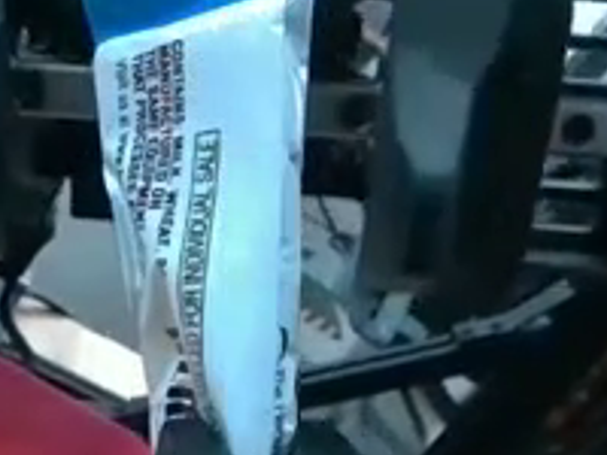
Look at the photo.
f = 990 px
Q: how far away is the blue-and-white candy packet at x=201, y=150 from the camera in this shot
A: 106 mm
Q: How far are the spot at pixel x=341, y=180 and the blue-and-white candy packet at x=201, y=150 from each other?
A: 90 mm
Q: is the spot at pixel x=280, y=371 further away than 200 mm from cam
Reply YES or NO.
A: NO
Q: Can you measure the spot at pixel x=280, y=371 to the spot at pixel x=22, y=47?
A: 109 mm
Q: What is the direct line distance between the spot at pixel x=556, y=56 and the spot at pixel x=119, y=165?
A: 86 mm
Q: Please tell me whether the spot at pixel x=556, y=56 or the spot at pixel x=119, y=165 is farther from the camera.
A: the spot at pixel x=556, y=56
